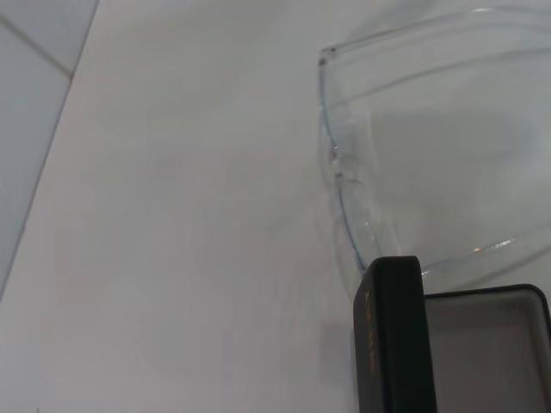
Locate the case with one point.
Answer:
(392, 336)

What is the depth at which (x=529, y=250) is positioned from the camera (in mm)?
368

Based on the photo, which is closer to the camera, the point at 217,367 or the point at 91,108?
the point at 217,367

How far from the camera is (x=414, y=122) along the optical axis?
0.427 meters

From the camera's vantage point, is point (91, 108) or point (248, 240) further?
point (91, 108)

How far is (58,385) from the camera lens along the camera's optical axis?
0.444 m

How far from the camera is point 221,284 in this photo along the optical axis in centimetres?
43.6

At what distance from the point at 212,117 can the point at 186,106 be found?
3.5 centimetres

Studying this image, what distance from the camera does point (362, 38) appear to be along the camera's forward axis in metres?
0.475

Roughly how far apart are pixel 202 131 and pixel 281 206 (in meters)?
0.122

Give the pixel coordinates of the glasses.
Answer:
[344, 172]

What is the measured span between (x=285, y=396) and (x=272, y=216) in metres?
0.144

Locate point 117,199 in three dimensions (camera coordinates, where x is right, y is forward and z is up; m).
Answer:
(-0.146, 0.505, 0.009)

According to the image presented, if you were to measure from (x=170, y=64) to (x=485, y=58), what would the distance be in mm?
310

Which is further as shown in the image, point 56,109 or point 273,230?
point 56,109

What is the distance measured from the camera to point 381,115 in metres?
0.440

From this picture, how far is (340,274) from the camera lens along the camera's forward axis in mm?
405

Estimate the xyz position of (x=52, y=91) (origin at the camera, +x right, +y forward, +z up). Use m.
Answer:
(-0.227, 0.552, 0.122)

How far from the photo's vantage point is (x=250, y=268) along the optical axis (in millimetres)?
433
